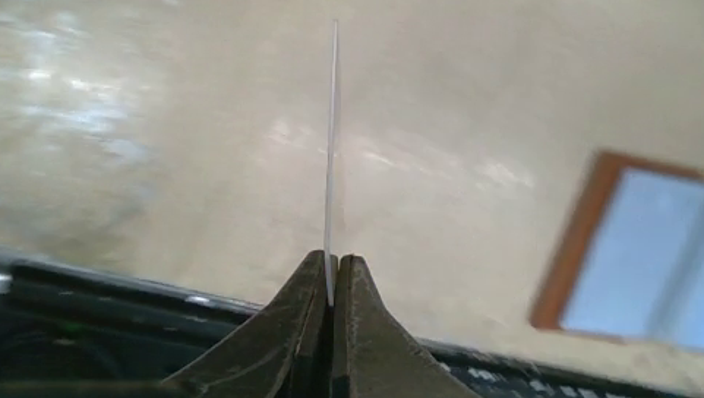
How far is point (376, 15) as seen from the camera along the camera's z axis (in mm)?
261

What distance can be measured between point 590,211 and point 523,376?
106mm

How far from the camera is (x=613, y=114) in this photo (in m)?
0.294

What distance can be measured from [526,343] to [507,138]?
0.123m

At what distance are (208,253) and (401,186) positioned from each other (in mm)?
96

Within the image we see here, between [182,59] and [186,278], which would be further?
[186,278]

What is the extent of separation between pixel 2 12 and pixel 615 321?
12.79 inches

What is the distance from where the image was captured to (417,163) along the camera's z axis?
0.293 m

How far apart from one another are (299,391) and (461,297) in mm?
263

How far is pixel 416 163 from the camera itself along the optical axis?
293 mm

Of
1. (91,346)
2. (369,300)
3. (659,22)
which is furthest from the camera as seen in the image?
(91,346)

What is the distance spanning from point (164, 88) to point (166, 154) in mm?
30

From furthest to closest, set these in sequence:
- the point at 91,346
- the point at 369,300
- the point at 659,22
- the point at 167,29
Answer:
the point at 91,346, the point at 659,22, the point at 167,29, the point at 369,300

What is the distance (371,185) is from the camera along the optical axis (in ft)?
0.968

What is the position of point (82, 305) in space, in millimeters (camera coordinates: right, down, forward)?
(-124, 49, 297)

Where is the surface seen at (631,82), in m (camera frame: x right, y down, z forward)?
(0.131, -0.055, 0.288)

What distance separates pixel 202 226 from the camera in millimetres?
294

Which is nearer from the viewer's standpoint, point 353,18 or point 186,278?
point 353,18

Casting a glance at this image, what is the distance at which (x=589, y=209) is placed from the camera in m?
0.311

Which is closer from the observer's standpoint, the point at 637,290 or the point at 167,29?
the point at 167,29

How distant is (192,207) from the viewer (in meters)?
0.289

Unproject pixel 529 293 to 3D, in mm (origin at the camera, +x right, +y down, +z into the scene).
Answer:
(94, 50, 333)

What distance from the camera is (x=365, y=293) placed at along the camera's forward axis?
11.5 centimetres
